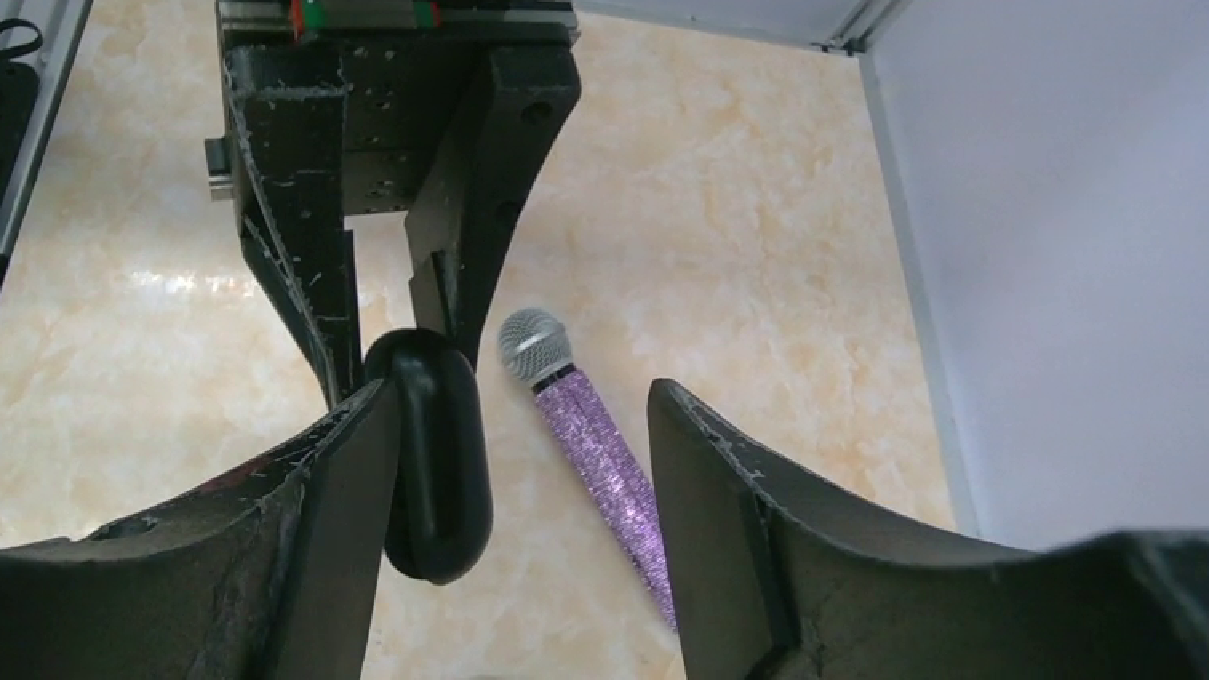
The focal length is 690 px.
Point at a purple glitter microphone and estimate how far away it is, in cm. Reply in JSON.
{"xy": [534, 344], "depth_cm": 46.8}
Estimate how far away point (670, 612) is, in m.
0.45
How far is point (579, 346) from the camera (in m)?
0.53
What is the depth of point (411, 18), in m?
0.14
